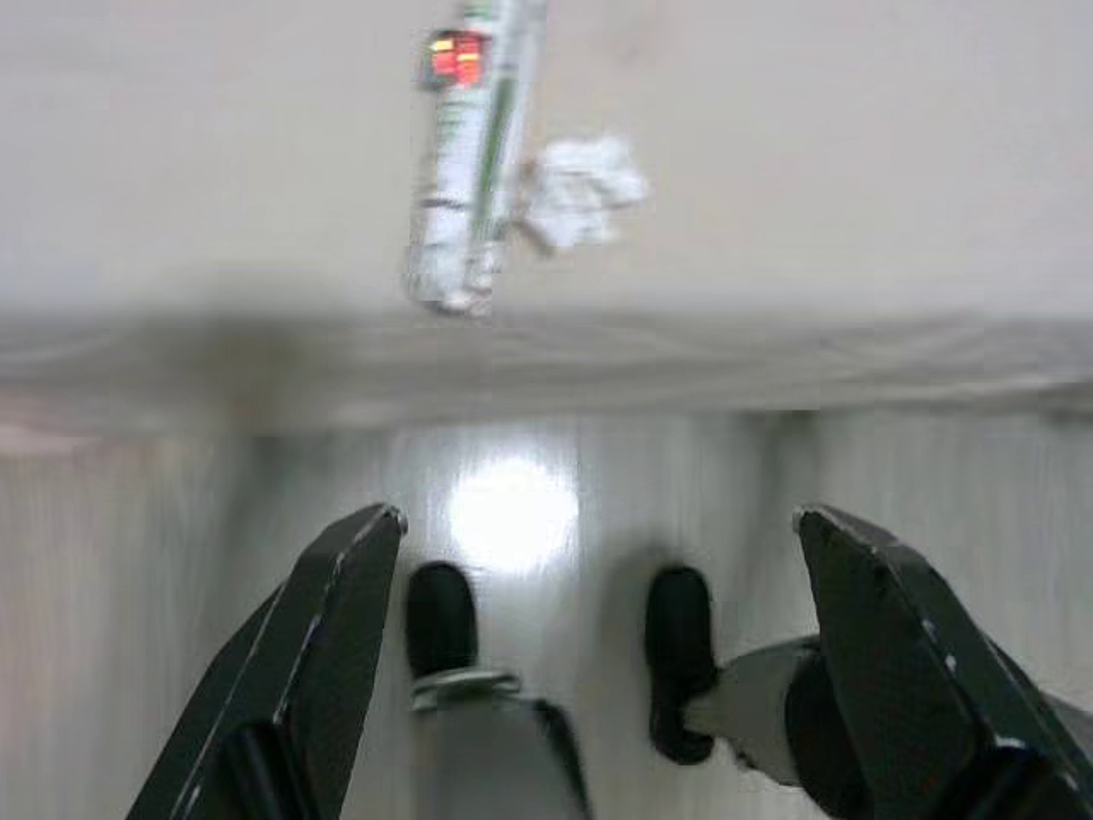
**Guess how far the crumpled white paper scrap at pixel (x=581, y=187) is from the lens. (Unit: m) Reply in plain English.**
The z-distance from the camera to the crumpled white paper scrap at pixel (x=581, y=187) is 0.275 m.

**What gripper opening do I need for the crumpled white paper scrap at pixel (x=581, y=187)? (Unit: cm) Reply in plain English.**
The crumpled white paper scrap at pixel (x=581, y=187) has a width of 5.2 cm.

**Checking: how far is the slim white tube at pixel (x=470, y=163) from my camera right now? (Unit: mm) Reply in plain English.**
The estimated depth of the slim white tube at pixel (x=470, y=163) from the camera is 271 mm.

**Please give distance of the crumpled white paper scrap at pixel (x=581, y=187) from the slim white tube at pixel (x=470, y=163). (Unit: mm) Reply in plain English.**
The distance of the crumpled white paper scrap at pixel (x=581, y=187) from the slim white tube at pixel (x=470, y=163) is about 44 mm.

